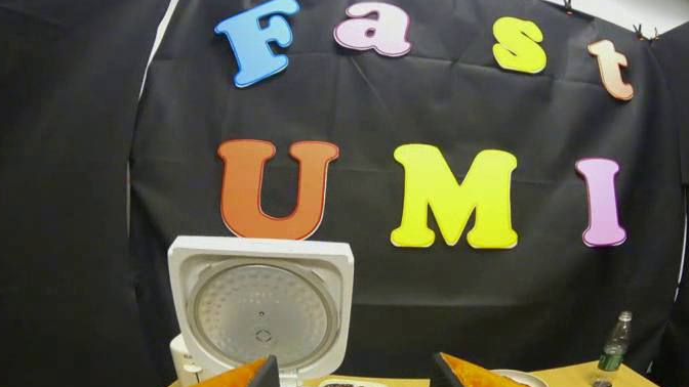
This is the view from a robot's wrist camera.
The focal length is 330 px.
depth of the surface at (379, 186) (centimeters)	77.4
distance camera to the surface at (233, 45) (centimeters)	83.2
camera depth of the surface at (441, 198) (centimeters)	75.8
the surface at (499, 340) depth value (centimeters)	69.8
Euclidean distance the surface at (499, 340) to the surface at (441, 198) (centimeters)	45.4
